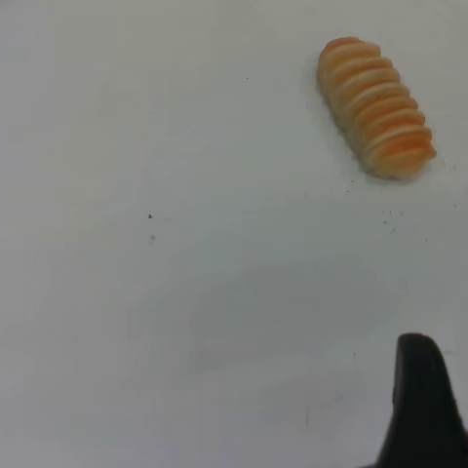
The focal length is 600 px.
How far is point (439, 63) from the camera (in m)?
0.556
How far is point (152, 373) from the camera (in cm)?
43.0
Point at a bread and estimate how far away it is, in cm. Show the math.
Location: (380, 121)
Edges: (340, 127), (406, 87)
Span in pixels = sqrt((406 - 340)^2 + (127 - 87)^2) = 77 px
True span ≈ 6.3 cm
Depth = focal length * true span / span in pixels = 600 * 6.3 / 77 = 49.1 cm
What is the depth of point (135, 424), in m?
0.414
